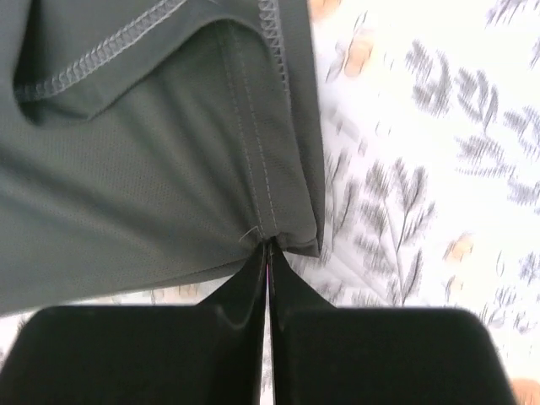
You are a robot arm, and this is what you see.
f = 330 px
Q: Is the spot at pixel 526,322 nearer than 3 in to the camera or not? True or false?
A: False
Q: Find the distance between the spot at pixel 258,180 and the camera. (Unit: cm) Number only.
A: 14
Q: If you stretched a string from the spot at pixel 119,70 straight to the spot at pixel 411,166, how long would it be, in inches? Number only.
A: 5
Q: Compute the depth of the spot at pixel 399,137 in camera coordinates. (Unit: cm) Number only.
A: 14
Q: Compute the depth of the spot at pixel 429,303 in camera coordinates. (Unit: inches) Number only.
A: 6
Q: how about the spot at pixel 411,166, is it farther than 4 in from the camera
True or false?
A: True
